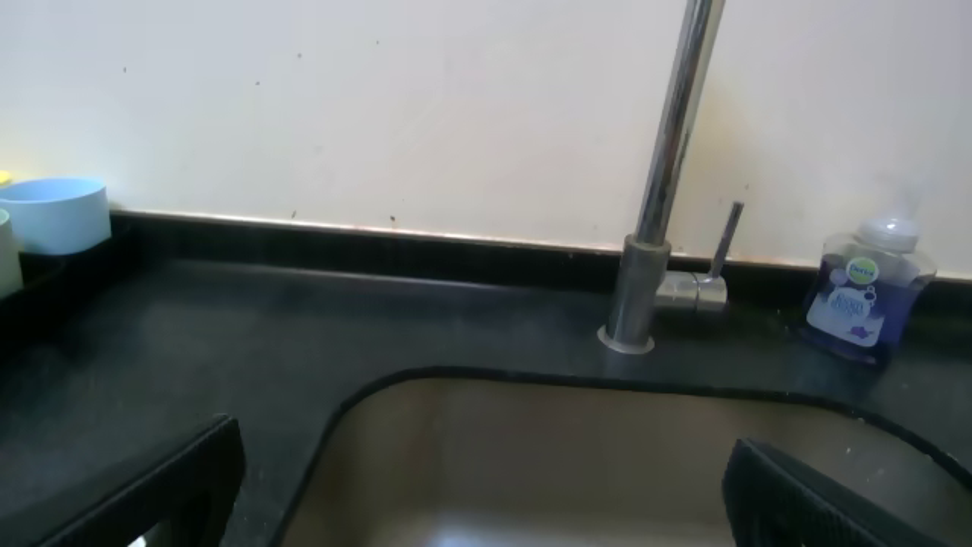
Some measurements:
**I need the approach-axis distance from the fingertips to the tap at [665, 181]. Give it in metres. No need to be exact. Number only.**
0.28

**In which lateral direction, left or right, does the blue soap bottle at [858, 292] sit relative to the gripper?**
right

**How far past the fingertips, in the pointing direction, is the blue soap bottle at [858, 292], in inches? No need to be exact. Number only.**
11

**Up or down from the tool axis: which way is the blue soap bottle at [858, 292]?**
down

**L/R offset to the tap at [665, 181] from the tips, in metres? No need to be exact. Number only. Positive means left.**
-0.13

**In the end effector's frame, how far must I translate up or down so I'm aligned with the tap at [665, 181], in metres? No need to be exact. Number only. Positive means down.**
0.03

